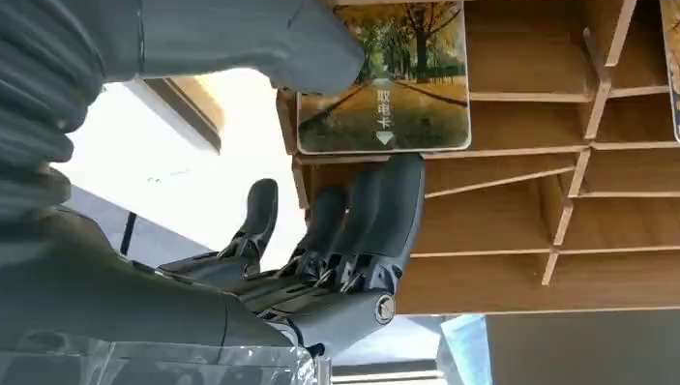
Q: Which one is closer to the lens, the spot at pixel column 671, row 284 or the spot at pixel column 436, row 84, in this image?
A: The spot at pixel column 436, row 84 sits closer.
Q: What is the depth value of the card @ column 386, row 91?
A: Estimated at 5 inches.
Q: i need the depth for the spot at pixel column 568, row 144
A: Its depth is about 6 inches.
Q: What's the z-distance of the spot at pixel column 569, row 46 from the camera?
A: Looks like 6 inches.
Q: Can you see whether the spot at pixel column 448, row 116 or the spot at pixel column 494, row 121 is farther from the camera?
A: Looks like the spot at pixel column 494, row 121.
